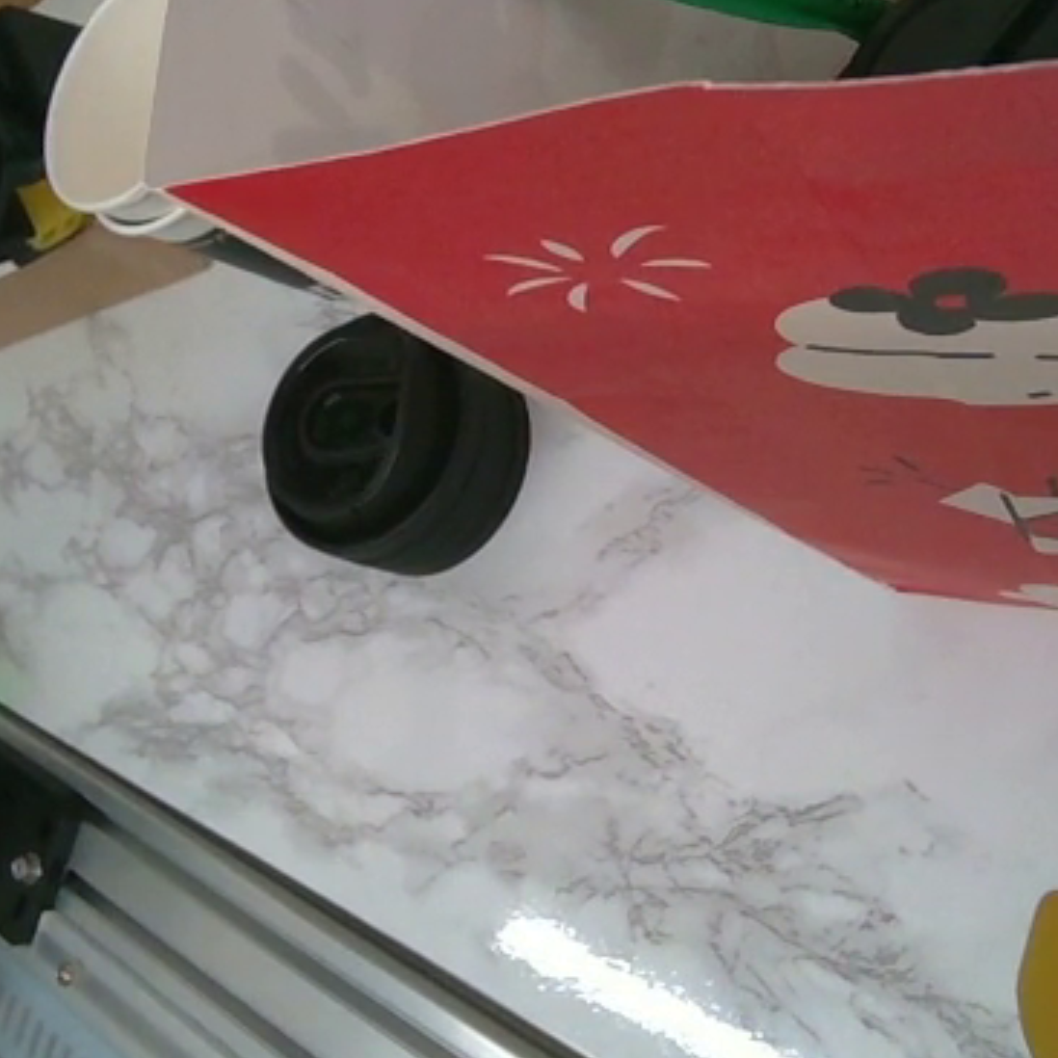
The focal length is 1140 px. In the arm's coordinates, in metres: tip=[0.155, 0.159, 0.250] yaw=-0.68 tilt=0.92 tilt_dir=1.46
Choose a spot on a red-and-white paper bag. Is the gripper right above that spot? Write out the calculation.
Red-and-white paper bag: at (920, 374)
Where the gripper would land: (1027, 882)
Error right in the picture ≈ 0.032 m (measured in the arm's xy plane; from this camera angle, the point appears left of the landing spot)
Error up in the picture ≈ 0.058 m
Picture right, in the arm's axes = (cos(yaw), sin(yaw)) = (cos(-0.68), sin(-0.68)) = (0.778, -0.629)
Picture up, in the arm's axes = (-sin(yaw), cos(yaw)) = (0.629, 0.778)
Move = error right × picture right + error up × picture up = 0.032 × (0.778, -0.629) + 0.058 × (0.629, 0.778) = (0.061, 0.025) m
New position = tip + move = (0.155, 0.159) + (0.061, 0.025) = (0.216, 0.184) m
Length of the move = √(0.061² + 0.025²) = 0.066 m
Lined up (within 0.02 m)? 0.066 ≥ 0.02, so no
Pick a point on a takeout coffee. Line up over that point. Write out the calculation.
Takeout coffee: at (111, 96)
Where the gripper would land: (1027, 882)
Error right in the picture ≈ -0.228 m
Error up in the picture ≈ 0.250 m
Picture right, in the arm's axes = (cos(yaw), sin(yaw)) = (cos(-0.68), sin(-0.68)) = (0.778, -0.629)
Picture up, in the arm's axes = (-sin(yaw), cos(yaw)) = (0.629, 0.778)
Move = error right × picture right + error up × picture up = -0.228 × (0.778, -0.629) + 0.250 × (0.629, 0.778) = (-0.020, 0.338) m
New position = tip + move = (0.155, 0.159) + (-0.020, 0.338) = (0.135, 0.497) m
Length of the move = √((-0.020)² + 0.338²) = 0.339 m
Lined up already (within 0.02 m)? 0.339 ≥ 0.02, so no
